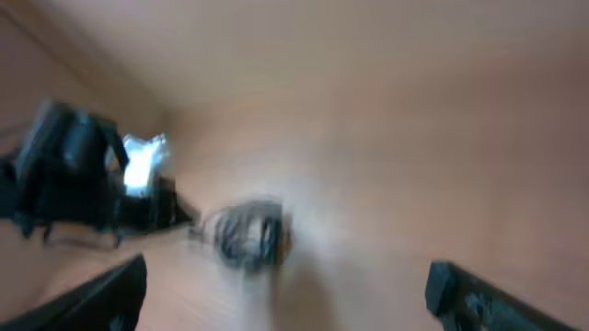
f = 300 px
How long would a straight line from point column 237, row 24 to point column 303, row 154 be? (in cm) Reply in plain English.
The 3D distance between point column 237, row 24 and point column 303, row 154 comes to 32.8 cm.
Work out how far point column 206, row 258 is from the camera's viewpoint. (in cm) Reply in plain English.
Point column 206, row 258 sits 56.8 cm from the camera.
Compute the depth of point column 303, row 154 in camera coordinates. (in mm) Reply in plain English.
The estimated depth of point column 303, row 154 from the camera is 625 mm.
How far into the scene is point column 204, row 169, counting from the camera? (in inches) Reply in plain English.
Looking through the camera, point column 204, row 169 is about 30.3 in away.
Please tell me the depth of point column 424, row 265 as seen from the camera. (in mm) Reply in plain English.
The range from the camera to point column 424, row 265 is 382 mm.
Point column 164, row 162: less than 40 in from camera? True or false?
True
